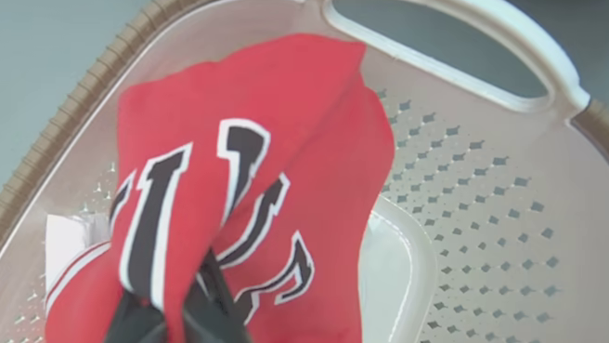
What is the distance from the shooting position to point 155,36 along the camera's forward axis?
0.194 meters

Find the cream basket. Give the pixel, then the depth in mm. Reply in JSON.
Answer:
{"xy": [606, 283], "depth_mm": 202}

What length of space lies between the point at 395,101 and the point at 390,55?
31 millimetres

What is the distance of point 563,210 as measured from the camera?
0.729 ft

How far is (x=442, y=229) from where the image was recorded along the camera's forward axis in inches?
11.71

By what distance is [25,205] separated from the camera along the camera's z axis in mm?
172

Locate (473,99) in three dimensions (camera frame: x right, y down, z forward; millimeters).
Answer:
(70, -30, 219)

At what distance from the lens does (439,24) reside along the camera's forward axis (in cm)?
39.3

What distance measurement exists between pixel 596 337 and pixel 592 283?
0.073 feet

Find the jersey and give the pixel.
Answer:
(264, 172)

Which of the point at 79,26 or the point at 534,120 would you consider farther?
the point at 79,26

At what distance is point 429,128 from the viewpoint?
0.249 m

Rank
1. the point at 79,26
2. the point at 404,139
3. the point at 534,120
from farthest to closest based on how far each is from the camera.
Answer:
the point at 79,26 → the point at 404,139 → the point at 534,120

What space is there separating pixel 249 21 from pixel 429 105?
0.092 meters

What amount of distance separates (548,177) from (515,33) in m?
0.072

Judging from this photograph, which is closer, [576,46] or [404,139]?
[404,139]

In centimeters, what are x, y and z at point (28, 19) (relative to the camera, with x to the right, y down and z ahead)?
(-23.3, -13.4, 35.7)

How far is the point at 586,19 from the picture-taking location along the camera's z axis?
407 mm

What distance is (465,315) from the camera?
26.7 centimetres
